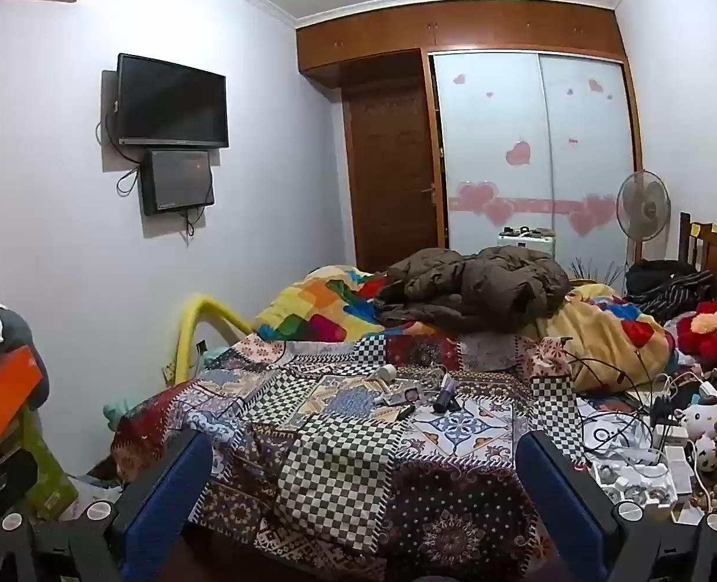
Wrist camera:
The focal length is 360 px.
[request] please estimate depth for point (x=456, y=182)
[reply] 241.2 cm
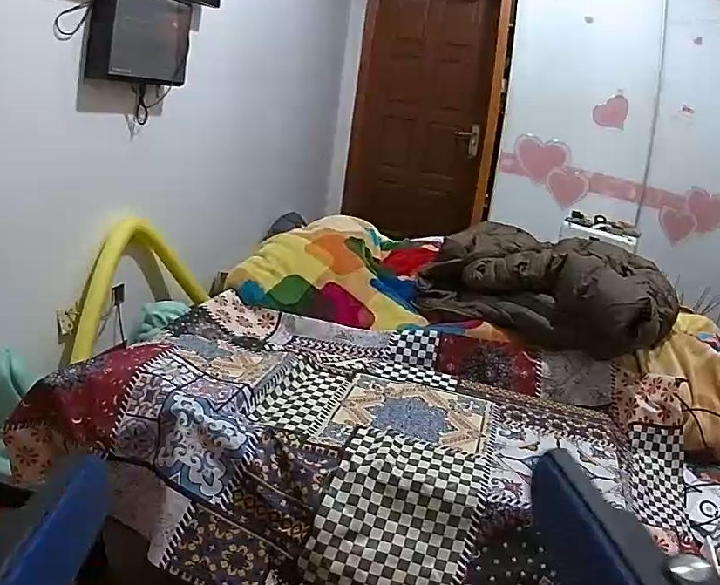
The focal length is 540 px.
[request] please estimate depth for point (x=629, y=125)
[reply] 232.1 cm
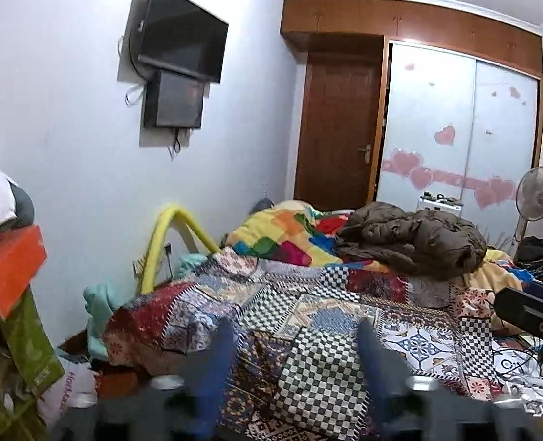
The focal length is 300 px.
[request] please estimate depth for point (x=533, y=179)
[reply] 154.6 cm
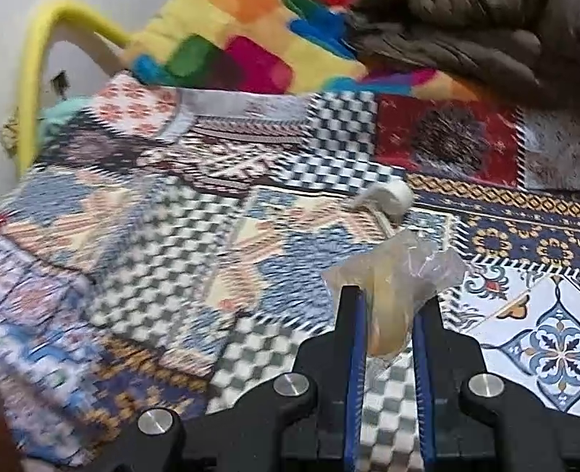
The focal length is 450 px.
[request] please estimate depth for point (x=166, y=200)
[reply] 51.5 cm
